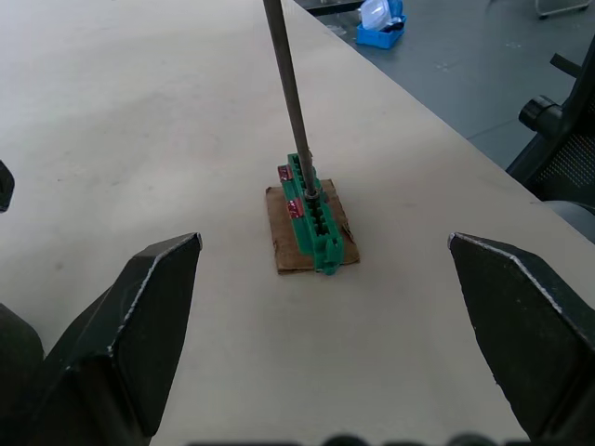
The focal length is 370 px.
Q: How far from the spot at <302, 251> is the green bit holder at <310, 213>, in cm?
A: 1.3 cm
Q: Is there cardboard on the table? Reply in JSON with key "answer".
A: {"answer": "yes"}
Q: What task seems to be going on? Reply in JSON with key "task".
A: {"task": "inserting or removing a metal rod at a holder on the table"}
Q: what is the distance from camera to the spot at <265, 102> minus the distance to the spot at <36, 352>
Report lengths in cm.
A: 9.0 cm
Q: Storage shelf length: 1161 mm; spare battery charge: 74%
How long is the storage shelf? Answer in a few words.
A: 1161 mm
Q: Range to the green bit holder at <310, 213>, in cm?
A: 11.9 cm
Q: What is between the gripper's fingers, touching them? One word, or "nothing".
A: nothing
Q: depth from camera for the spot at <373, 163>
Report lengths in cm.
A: 15.8 cm
